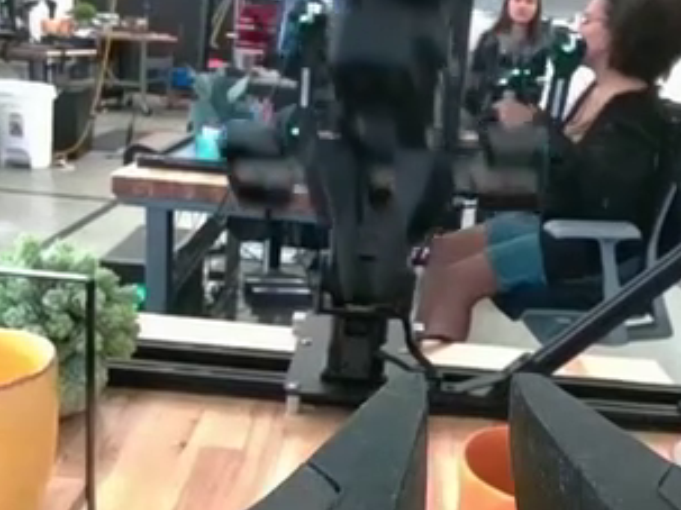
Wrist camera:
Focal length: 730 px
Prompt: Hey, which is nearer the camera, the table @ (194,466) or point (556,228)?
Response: table @ (194,466)

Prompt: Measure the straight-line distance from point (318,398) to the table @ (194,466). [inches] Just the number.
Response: 5.6

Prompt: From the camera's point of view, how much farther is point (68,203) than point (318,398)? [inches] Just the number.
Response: 149.6

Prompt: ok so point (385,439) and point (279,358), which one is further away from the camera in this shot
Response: point (279,358)

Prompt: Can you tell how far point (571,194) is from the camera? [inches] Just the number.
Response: 69.9

